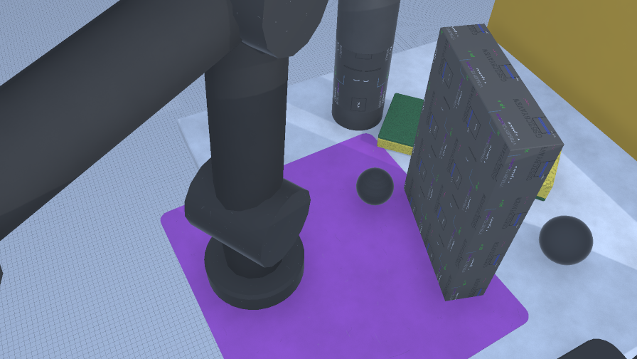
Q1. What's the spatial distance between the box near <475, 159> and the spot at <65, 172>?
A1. 0.384 m.

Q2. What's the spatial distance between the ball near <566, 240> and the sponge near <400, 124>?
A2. 0.308 m.

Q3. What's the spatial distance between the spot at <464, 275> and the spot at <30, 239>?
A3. 1.671 m.

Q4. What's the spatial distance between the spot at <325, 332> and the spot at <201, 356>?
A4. 1.047 m.

